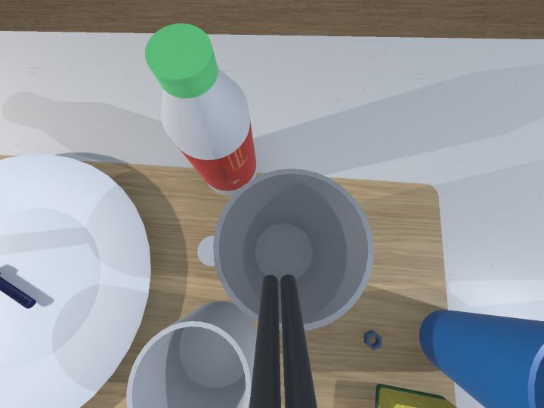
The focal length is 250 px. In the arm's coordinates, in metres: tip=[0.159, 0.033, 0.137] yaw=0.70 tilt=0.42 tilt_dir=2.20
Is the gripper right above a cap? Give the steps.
Cap: pixel (206, 251)
Spot straight below the gripper: (274, 273)
Gap right in the picture ≈ -0.058 m
Gap up in the picture ≈ 0.021 m
Picture right, in the arm's axes = (cos(yaw), sin(yaw)) = (cos(0.70), sin(0.70)) = (0.765, 0.644)
Picture up, in the arm's axes = (-sin(yaw), cos(yaw)) = (-0.644, 0.765)
Move = gap right × picture right + gap up × picture up = -0.058 × (0.765, 0.644) + 0.021 × (-0.644, 0.765) = (-0.058, -0.021) m
Goal = tip + move = (0.159, 0.033) + (-0.058, -0.021) = (0.101, 0.012) m
Length of the move = √((-0.058)² + (-0.021)²) = 0.062 m
Lined up (within 0.02 m)? 0.062 ≥ 0.02, so no
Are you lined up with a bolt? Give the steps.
Bolt: pixel (16, 294)
Spot straight below the gripper: (274, 273)
Gap right in the picture ≈ -0.224 m
Gap up in the picture ≈ -0.010 m
Picture right, in the arm's axes = (cos(yaw), sin(yaw)) = (cos(0.70), sin(0.70)) = (0.765, 0.644)
Picture up, in the arm's axes = (-sin(yaw), cos(yaw)) = (-0.644, 0.765)
Move = gap right × picture right + gap up × picture up = -0.224 × (0.765, 0.644) + (-0.010) × (-0.644, 0.765) = (-0.165, -0.152) m
Goal = tip + move = (0.159, 0.033) + (-0.165, -0.152) = (-0.006, -0.119) m
Length of the move = √((-0.165)² + (-0.152)²) = 0.224 m
Lined up (within 0.02 m)? 0.224 ≥ 0.02, so no
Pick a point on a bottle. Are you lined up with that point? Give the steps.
Bottle: pixel (202, 107)
Spot straight below the gripper: (274, 273)
Gap right in the picture ≈ -0.036 m
Gap up in the picture ≈ 0.089 m
Picture right, in the arm's axes = (cos(yaw), sin(yaw)) = (cos(0.70), sin(0.70)) = (0.765, 0.644)
Picture up, in the arm's axes = (-sin(yaw), cos(yaw)) = (-0.644, 0.765)
Move = gap right × picture right + gap up × picture up = -0.036 × (0.765, 0.644) + 0.089 × (-0.644, 0.765) = (-0.085, 0.045) m
Goal = tip + move = (0.159, 0.033) + (-0.085, 0.045) = (0.074, 0.078) m
Length of the move = √((-0.085)² + 0.045²) = 0.096 m
Lined up (within 0.02 m)? 0.096 ≥ 0.02, so no
